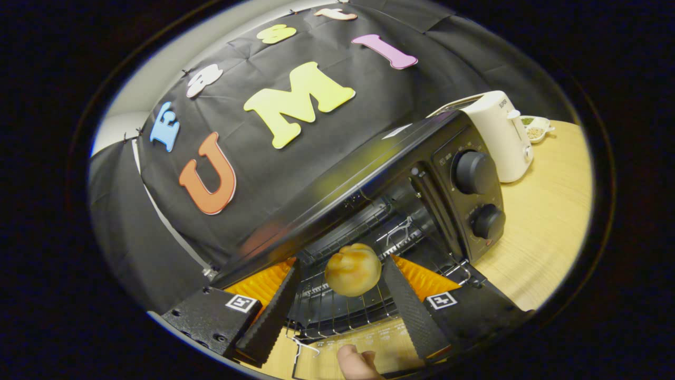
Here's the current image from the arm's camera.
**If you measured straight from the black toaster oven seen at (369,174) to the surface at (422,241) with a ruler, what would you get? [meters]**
~0.18 m

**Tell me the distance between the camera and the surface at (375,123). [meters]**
~0.50 m

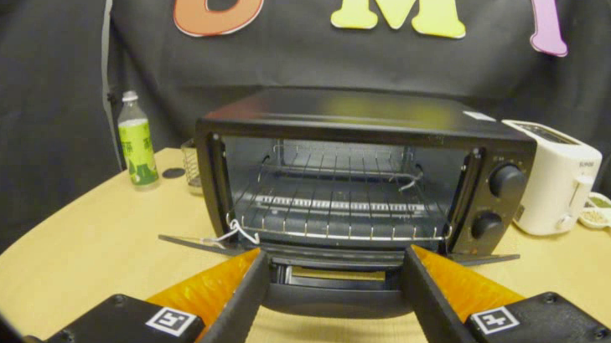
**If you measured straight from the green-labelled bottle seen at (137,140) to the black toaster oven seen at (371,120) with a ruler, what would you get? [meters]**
~0.42 m

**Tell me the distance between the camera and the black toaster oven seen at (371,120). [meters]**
~0.23 m

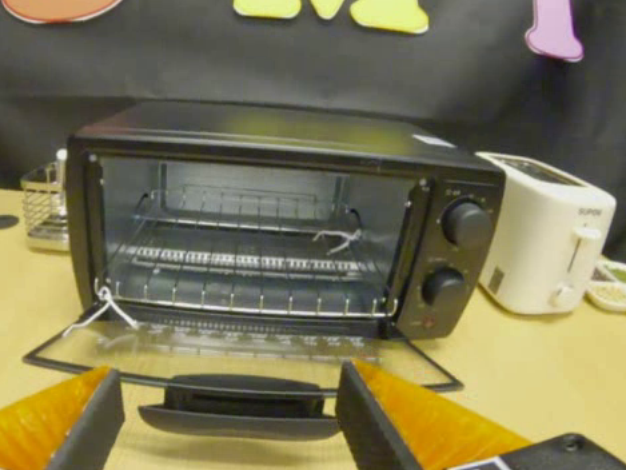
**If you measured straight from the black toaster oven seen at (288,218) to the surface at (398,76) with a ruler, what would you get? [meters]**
~0.39 m

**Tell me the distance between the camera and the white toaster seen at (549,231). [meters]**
~0.41 m

